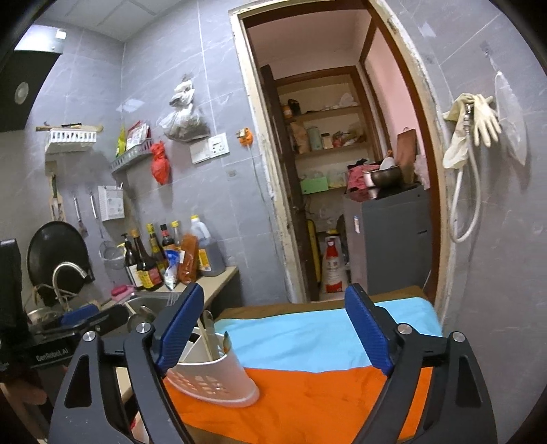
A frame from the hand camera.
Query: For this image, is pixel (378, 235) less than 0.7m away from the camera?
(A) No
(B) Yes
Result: (A)
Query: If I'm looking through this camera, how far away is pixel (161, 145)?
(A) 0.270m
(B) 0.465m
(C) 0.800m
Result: (C)
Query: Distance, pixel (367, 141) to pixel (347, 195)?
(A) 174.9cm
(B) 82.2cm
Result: (B)
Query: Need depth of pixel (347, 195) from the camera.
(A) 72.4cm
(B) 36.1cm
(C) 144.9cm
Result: (C)
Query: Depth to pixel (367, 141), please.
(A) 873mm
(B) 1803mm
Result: (B)
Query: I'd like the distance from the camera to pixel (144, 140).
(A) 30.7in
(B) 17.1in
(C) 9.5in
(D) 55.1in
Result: (A)
